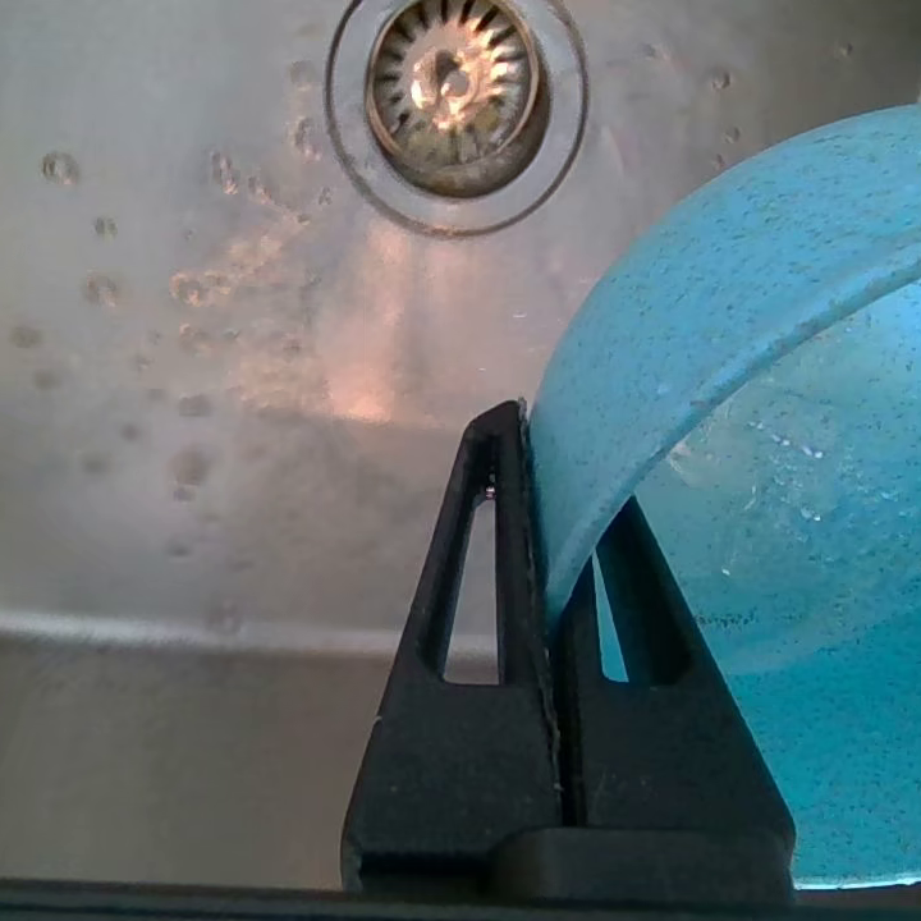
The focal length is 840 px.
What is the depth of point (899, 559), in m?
0.177
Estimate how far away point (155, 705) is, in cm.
38.1
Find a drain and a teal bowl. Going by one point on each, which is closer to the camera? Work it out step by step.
Drain: at (453, 74), depth ≈ 35.6 cm
Teal bowl: at (908, 366), depth ≈ 15.7 cm
Compare the depths: 15.7 < 35.6
Closer to the camera: teal bowl
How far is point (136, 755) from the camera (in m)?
0.356
